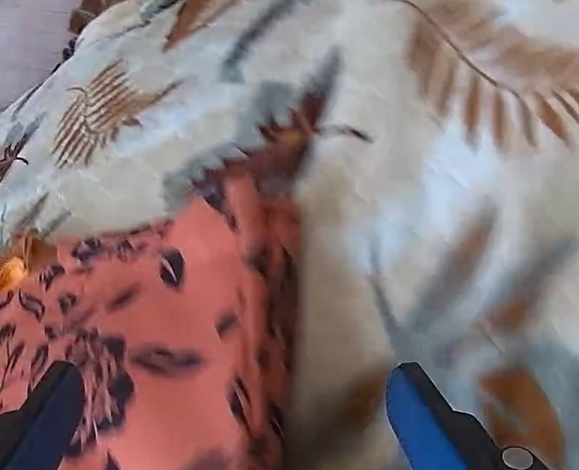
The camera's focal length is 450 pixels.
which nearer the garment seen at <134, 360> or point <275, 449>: Point <275, 449>
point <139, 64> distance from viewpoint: 41.9cm
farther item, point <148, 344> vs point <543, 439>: Point <148, 344>
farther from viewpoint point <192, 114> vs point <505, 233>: Point <192, 114>
